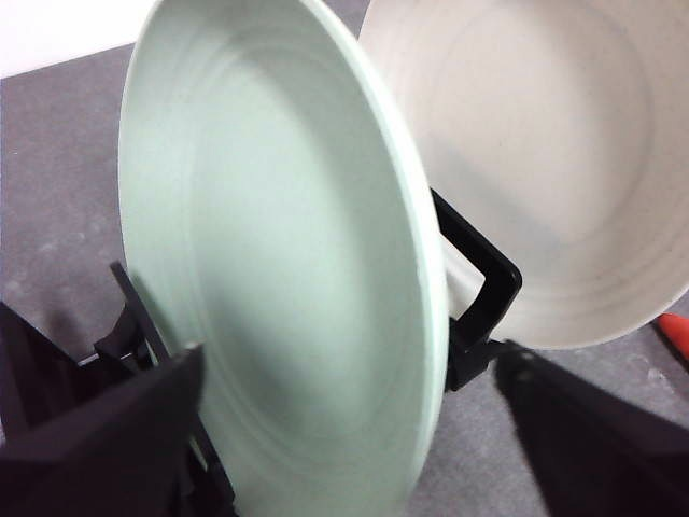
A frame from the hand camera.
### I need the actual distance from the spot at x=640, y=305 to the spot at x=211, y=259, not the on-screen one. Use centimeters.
18.4

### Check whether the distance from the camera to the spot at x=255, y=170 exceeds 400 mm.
No.

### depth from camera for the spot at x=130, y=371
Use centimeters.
24.5

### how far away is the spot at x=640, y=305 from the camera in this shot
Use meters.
0.196

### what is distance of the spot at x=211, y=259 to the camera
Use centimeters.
22.8

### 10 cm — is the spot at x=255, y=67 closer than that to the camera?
No.

